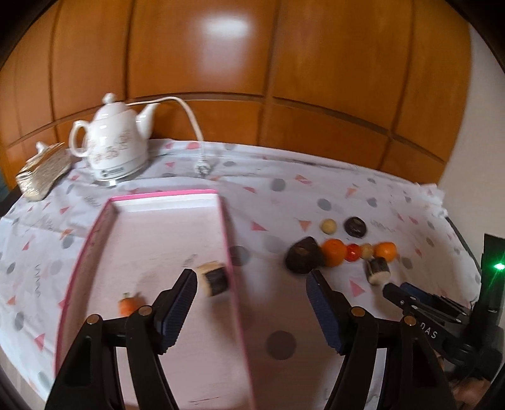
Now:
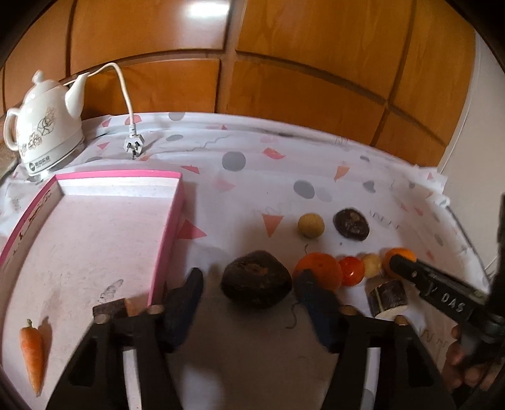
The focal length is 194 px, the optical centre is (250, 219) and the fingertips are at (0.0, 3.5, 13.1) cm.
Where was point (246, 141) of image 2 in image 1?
[283, 169]
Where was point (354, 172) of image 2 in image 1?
[361, 191]
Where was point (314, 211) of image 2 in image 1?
[331, 218]
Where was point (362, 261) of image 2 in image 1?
[361, 246]
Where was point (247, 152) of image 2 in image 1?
[285, 178]
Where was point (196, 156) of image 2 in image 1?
[252, 180]
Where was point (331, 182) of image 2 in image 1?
[343, 200]
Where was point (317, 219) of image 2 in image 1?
[333, 223]
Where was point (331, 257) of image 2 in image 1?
[341, 242]
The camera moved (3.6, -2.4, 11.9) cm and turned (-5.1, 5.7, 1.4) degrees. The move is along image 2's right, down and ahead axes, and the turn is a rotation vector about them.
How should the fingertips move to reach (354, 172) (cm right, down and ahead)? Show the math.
Same point in image 1: (361, 191)
Lens distortion: too large to triangulate
Estimated depth ≈ 26.9 cm
Right of the camera ≈ 16.6 cm
Down from the camera ≈ -7.6 cm
From the fingertips = (right, down, depth) − fingertips = (16.6, -7.6, 26.9) − (0.0, 3.5, 13.1) = (16.6, -11.1, 13.8) cm
Between the fingers? no
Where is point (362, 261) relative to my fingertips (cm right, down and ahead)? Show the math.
Same point in image 1: (361, 246)
Lens distortion: noticeable, but triangulation still works here
Without the rotation = (361, 246) rotated by (5.1, -5.7, -1.4) degrees = (336, 225)
Shift in y = 225 − 261 = -36 px
Pixels from centre = 225 − 219 = 6 px
Depth = (focal length × move down − pixels from centre × move ahead) ÷ shift = (194 × (-2.4) − 6 × 11.9) ÷ (-36) = (-465.6 − 71.4) ÷ (-36) = -537 ÷ (-36) = 14.9 cm
Right of the camera ≈ 10.0 cm
Down from the camera ≈ 3.7 cm
From the fingertips = (right, down, depth) − fingertips = (10.0, 3.7, 14.9) − (0.0, 3.5, 13.1) = (10.0, 0.2, 1.8) cm
Between the fingers? no
